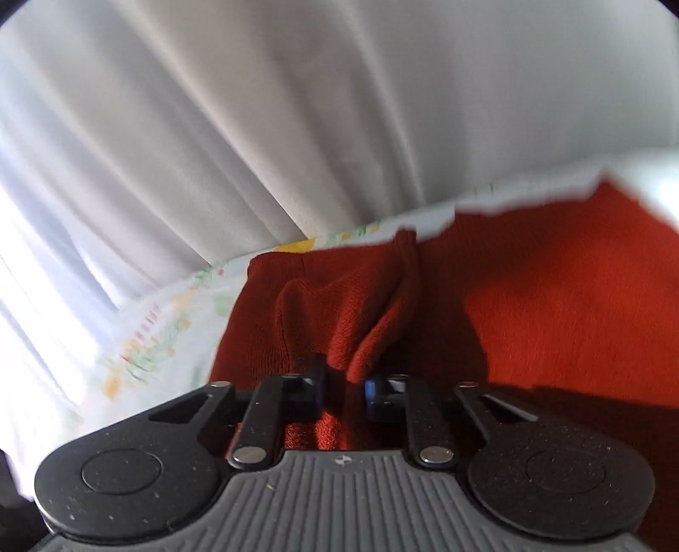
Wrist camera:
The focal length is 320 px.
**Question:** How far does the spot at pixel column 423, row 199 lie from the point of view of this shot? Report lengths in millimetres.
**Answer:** Roughly 327 mm

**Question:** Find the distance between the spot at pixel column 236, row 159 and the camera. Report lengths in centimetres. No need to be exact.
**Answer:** Roughly 31 cm

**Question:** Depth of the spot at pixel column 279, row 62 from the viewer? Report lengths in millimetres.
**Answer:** Roughly 224 mm

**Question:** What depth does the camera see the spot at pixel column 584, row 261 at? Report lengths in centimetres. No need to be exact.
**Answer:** Roughly 15 cm

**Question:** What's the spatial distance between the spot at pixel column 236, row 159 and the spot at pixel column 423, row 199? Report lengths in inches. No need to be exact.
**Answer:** Roughly 8 in

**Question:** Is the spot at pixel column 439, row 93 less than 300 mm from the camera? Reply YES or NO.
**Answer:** YES

